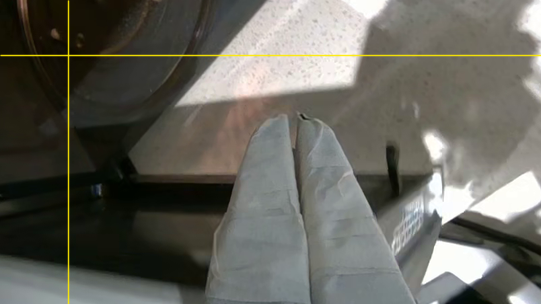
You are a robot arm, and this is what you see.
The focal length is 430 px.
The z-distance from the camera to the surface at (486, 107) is 33 cm.
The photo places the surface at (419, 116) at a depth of 35 cm.
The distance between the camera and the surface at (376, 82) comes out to 37 cm.
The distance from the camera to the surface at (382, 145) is 38 cm.
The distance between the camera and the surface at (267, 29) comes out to 40 cm.
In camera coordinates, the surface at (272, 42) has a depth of 40 cm.
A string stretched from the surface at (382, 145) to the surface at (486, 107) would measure 8 cm.
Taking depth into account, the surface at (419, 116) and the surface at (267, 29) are 16 cm apart.
